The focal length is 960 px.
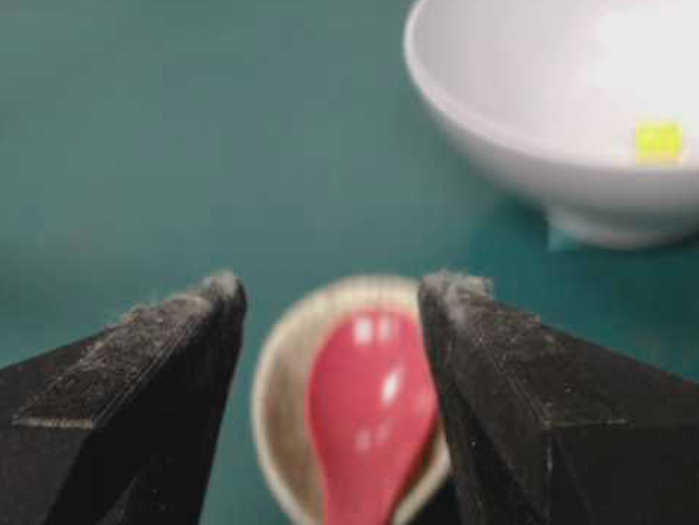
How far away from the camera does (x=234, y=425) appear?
0.297m

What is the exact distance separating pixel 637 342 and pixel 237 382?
0.419ft

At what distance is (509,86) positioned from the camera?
36.3 cm

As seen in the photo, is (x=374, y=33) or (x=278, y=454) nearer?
(x=278, y=454)

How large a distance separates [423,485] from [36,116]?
29.0 centimetres

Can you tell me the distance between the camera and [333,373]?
27.9 cm

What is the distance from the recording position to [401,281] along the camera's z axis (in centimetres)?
33.6

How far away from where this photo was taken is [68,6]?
52.1cm

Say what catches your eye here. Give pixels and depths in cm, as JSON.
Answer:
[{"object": "spoon", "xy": [367, 432], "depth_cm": 26.2}, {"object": "bowl", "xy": [528, 77], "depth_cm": 36.7}]

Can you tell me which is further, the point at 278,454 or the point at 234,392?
the point at 234,392

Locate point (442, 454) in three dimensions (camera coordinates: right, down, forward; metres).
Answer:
(0.024, 0.050, 0.249)

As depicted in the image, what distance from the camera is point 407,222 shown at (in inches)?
14.12

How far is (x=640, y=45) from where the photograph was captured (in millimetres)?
372

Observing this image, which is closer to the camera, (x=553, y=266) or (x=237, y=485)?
(x=237, y=485)

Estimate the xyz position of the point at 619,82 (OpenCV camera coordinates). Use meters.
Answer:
(0.104, -0.070, 0.371)

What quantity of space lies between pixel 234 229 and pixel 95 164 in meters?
0.084

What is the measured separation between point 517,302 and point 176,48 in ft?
0.792

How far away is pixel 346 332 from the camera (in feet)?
0.932
